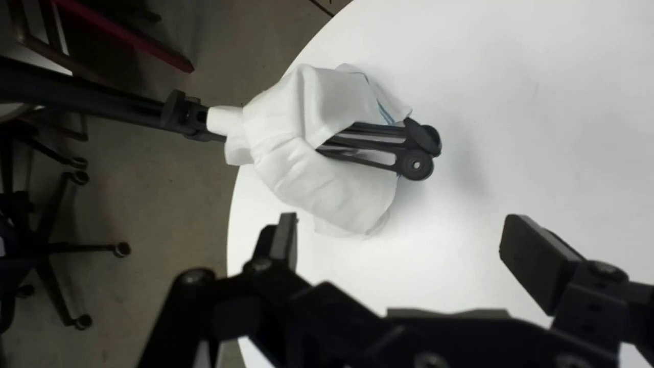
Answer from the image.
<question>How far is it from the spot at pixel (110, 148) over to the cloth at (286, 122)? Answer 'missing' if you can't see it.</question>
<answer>approximately 1642 mm</answer>
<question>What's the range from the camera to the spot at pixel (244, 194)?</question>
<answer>approximately 637 mm</answer>
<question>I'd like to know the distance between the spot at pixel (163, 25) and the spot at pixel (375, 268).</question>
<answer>approximately 1476 mm</answer>
